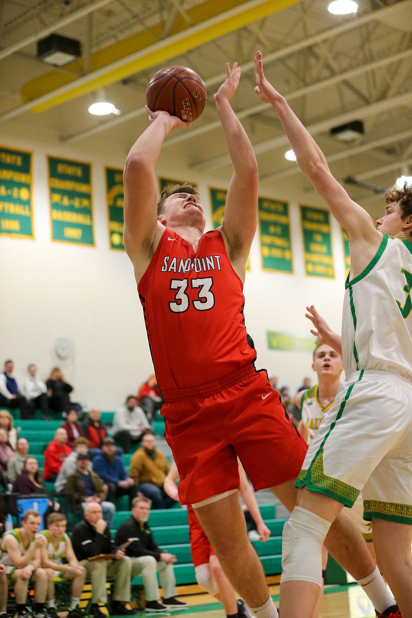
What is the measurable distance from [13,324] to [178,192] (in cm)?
1251

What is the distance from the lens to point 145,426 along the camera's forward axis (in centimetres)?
1512

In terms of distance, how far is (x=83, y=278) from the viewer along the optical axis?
17.2 meters

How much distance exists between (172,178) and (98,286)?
375cm

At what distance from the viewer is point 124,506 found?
12.2 meters

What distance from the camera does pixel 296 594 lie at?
276cm

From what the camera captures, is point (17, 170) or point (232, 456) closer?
point (232, 456)

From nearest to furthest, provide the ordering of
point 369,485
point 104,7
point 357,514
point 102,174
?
point 369,485
point 357,514
point 104,7
point 102,174

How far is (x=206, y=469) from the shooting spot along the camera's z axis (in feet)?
10.8

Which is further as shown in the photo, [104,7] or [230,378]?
[104,7]

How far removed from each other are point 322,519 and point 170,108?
7.43 feet

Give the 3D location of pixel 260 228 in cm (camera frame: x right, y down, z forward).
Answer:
(153, -225, 2030)

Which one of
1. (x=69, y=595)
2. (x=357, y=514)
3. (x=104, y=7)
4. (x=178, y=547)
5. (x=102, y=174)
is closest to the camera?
(x=357, y=514)

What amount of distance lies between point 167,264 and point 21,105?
13.0m

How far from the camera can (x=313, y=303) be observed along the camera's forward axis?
2128 centimetres

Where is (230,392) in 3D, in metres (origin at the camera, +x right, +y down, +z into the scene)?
(0.11, 0.38, 3.33)

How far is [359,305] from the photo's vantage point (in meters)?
3.19

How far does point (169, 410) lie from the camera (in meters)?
3.44

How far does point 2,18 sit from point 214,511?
45.0 feet

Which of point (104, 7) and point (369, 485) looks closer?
point (369, 485)

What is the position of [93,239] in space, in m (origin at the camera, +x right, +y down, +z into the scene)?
(-2.71, -1.66, 17.44)

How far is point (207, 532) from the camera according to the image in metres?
3.40

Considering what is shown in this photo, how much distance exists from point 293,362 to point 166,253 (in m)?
16.9
